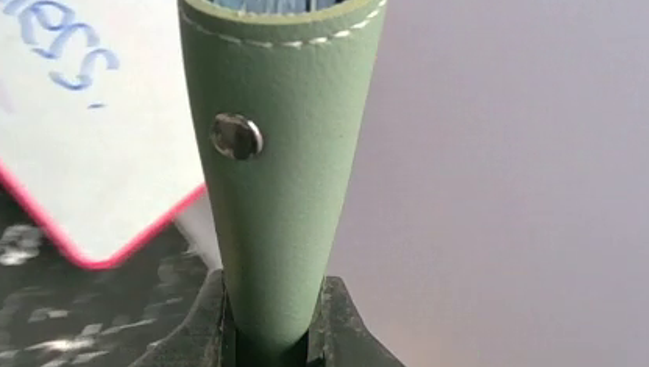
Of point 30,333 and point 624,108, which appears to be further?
point 624,108

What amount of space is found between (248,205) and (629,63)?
1.865 feet

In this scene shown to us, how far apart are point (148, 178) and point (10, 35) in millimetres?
151

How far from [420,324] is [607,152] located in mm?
265

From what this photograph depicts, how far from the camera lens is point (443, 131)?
2.101 feet

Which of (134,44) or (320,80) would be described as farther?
(134,44)

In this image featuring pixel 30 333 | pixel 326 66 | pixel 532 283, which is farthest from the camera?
pixel 532 283

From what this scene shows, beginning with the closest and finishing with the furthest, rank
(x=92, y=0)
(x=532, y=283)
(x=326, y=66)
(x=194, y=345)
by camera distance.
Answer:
(x=326, y=66) < (x=194, y=345) < (x=92, y=0) < (x=532, y=283)

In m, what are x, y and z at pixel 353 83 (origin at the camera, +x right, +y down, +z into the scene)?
(0.003, -0.011, 0.077)

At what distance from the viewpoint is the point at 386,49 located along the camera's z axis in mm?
622

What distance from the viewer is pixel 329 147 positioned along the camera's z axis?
8.2 centimetres

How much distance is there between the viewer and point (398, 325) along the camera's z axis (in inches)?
29.23

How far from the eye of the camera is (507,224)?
66.3cm

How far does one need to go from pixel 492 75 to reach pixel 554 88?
0.055m

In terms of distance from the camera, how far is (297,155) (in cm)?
8.0

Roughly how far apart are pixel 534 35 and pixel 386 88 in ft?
0.453

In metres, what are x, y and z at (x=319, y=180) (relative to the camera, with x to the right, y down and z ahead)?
(-0.001, 0.000, 0.085)

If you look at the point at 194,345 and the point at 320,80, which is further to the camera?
the point at 194,345

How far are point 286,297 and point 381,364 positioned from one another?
0.018m

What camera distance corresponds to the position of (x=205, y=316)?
0.107 m

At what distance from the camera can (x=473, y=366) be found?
2.431 ft

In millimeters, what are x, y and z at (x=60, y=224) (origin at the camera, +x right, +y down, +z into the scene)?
(-208, 32, 529)

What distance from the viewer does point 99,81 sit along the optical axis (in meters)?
0.537
